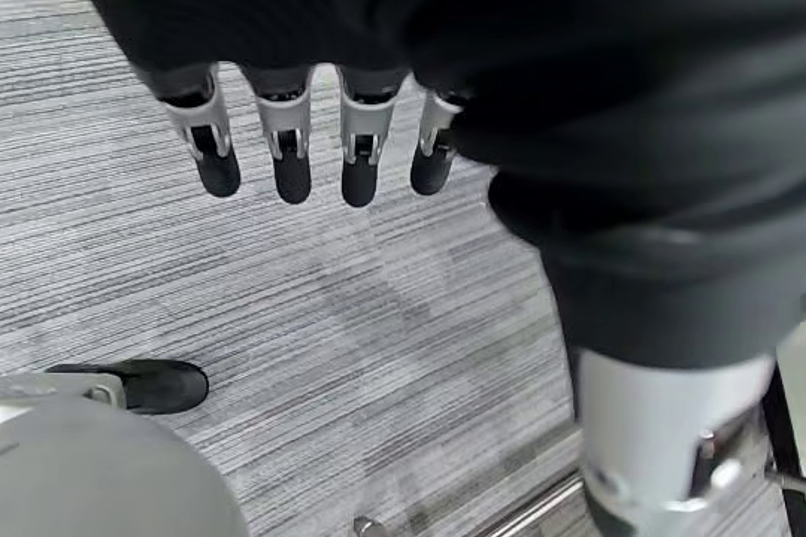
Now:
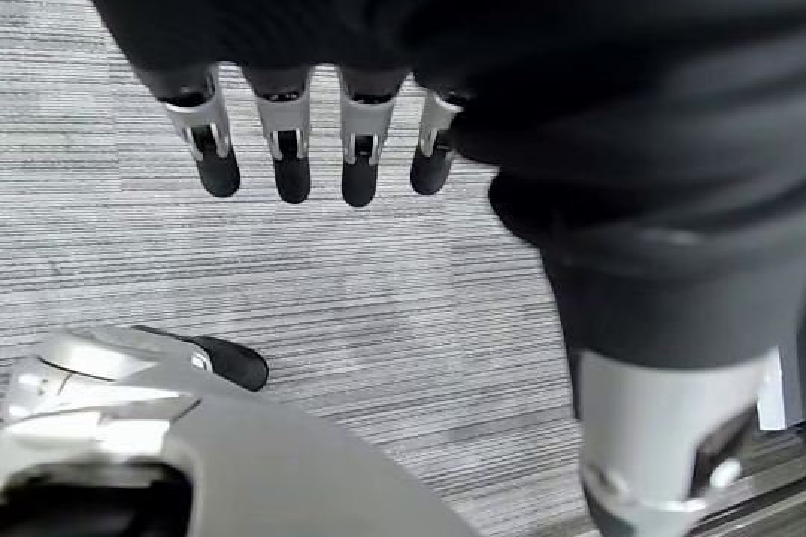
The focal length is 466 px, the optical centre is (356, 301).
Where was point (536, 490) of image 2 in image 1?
[497, 421]
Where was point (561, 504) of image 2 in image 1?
[524, 428]
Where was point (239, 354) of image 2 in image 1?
[170, 369]
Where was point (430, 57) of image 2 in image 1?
on the gripper
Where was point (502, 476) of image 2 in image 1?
[462, 417]
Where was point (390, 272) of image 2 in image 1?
[311, 248]
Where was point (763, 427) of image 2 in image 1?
hidden
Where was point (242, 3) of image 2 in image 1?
on the gripper
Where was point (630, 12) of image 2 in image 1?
on the gripper
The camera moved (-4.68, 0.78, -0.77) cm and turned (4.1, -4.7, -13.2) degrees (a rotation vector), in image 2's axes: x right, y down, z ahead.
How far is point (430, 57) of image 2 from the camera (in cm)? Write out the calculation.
Same point in image 1: it moves with the camera, so can't triangulate
Depth by eye: about 6.0 cm
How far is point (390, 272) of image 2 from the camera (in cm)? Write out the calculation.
Same point in image 1: (311, 248)
Lens distortion: small
Corrected for the turn = (311, 248) rotated by (-4.1, 4.7, 13.2) degrees = (359, 277)
Shift in x = 359 - 390 = -31 px
Pixels from centre = 359 - 356 = 3 px
Depth = (focal length * move right - pixels from centre * move ahead) / shift = (466 * (-4.68) - 3 * (-0.77)) / (-31) = (-2180.88 - (-2.31)) / (-31) = -2178.57 / (-31) = 70.3 cm
